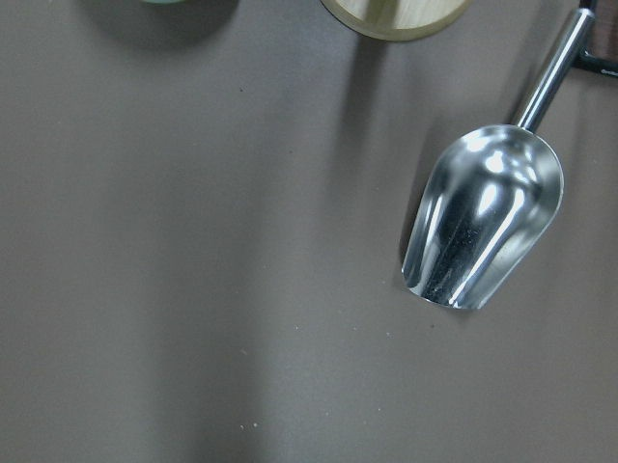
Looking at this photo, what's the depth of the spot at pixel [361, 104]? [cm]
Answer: 37.0 cm.
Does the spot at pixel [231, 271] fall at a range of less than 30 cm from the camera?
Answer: No.
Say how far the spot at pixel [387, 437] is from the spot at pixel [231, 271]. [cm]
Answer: They're about 19.0 cm apart.
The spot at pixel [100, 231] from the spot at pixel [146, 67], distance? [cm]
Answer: Around 13.9 cm.
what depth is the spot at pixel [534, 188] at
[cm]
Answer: 33.9 cm or so.
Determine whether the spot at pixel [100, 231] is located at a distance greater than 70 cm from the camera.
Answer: No.
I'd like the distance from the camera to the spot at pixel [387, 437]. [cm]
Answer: 37.2 cm, roughly.
